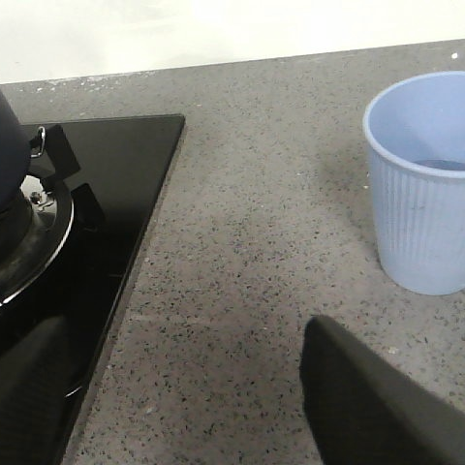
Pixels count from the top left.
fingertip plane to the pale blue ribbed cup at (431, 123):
172 mm
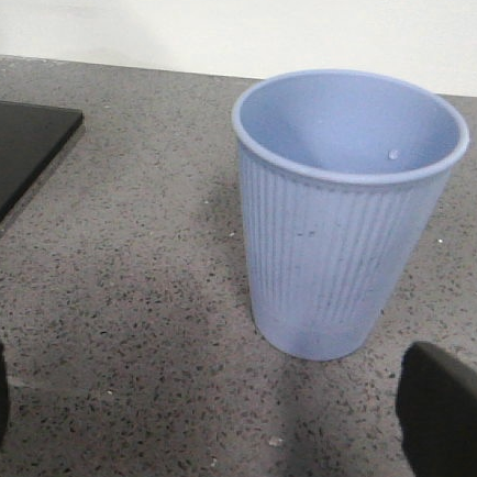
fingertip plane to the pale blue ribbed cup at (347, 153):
136 mm
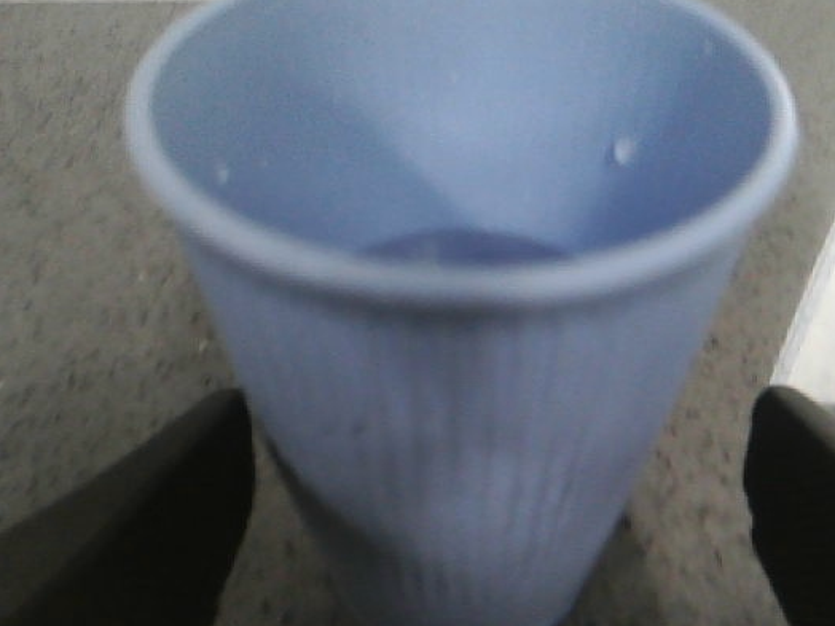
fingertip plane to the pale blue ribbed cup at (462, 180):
47 mm
